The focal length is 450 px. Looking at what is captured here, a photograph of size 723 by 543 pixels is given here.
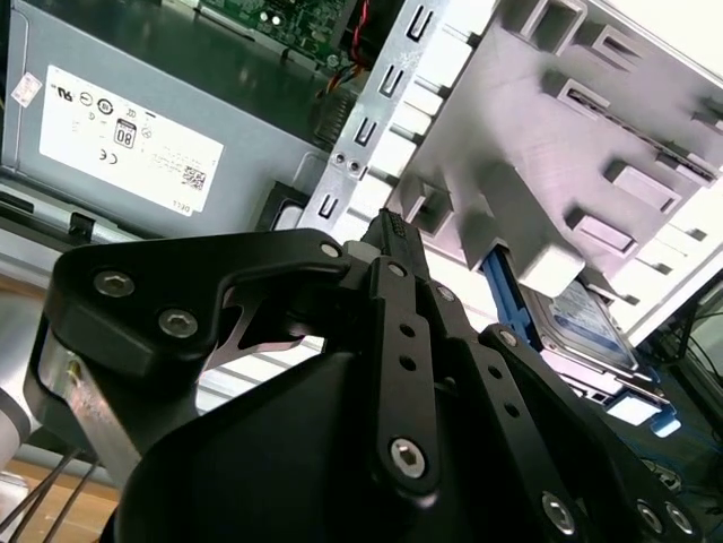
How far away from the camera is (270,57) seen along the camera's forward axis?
311mm

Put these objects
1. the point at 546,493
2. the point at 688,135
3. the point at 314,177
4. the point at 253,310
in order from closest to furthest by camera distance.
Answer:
1. the point at 546,493
2. the point at 253,310
3. the point at 314,177
4. the point at 688,135

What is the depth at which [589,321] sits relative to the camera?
12.44 inches

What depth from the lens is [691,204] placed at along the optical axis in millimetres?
372

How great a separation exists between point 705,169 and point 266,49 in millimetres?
329

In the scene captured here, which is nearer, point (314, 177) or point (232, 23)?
point (314, 177)

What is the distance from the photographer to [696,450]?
5.714 ft

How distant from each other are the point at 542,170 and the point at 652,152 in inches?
3.24

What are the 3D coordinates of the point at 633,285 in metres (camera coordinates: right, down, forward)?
(0.257, 0.016, 0.417)

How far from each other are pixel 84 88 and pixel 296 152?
9.4cm

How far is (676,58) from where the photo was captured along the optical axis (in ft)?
1.009

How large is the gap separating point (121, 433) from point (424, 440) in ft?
0.150

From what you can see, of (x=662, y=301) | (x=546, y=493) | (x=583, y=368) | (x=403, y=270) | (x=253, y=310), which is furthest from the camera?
(x=662, y=301)

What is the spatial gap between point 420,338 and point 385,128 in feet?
0.366

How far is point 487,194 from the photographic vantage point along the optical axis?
0.358 m

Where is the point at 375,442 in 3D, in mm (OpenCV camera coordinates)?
(2, 25, 63)

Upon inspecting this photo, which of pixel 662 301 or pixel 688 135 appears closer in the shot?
pixel 688 135

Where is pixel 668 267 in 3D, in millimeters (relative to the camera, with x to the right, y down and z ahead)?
(282, -1, 405)

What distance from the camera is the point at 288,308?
0.109m

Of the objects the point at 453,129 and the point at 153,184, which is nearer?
the point at 153,184

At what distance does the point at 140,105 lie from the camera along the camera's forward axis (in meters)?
0.193

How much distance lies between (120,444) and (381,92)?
0.149 m

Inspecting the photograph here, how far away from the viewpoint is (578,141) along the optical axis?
0.342m
